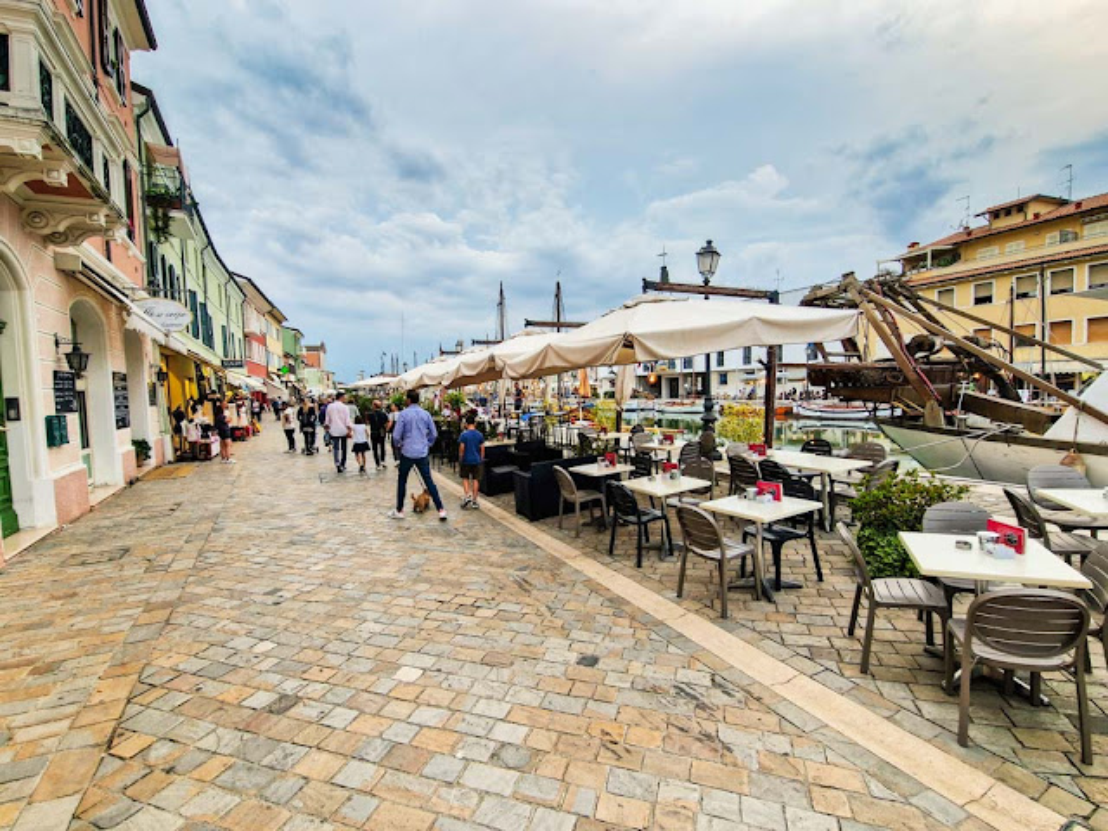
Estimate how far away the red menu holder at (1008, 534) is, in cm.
319.2
